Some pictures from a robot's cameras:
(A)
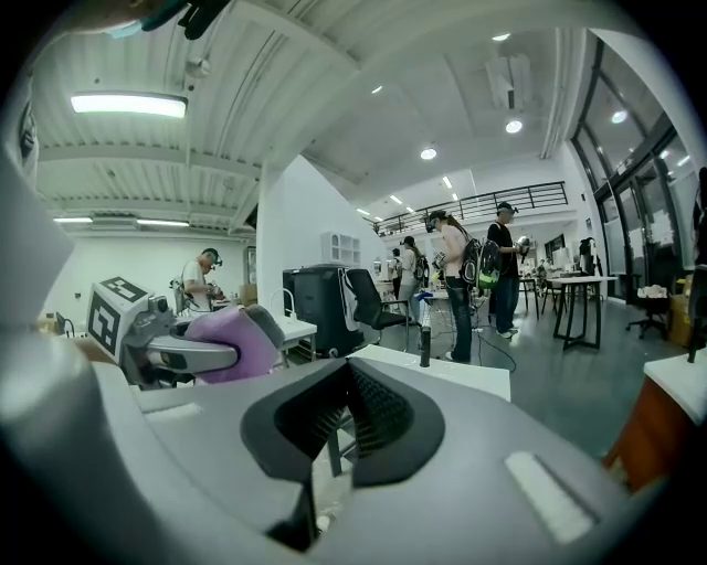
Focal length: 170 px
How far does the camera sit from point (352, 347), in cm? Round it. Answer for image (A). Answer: 190
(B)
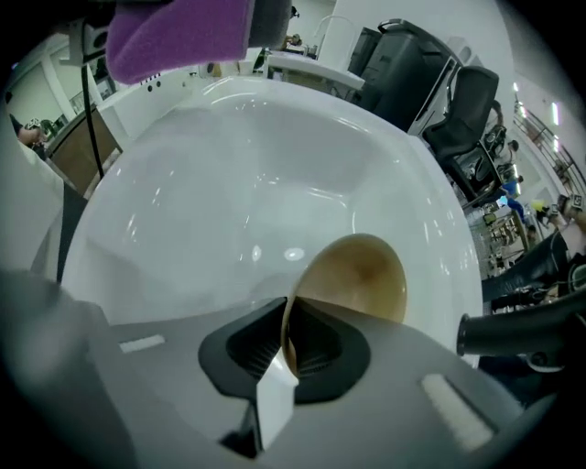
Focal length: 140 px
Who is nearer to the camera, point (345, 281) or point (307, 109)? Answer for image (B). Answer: point (345, 281)
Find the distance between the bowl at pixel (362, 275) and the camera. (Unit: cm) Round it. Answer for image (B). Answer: 12
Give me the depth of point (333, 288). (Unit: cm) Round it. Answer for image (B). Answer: 12
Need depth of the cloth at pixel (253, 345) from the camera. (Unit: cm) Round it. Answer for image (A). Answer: 17
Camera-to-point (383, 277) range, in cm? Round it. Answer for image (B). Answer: 12
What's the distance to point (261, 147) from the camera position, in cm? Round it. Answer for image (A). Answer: 167
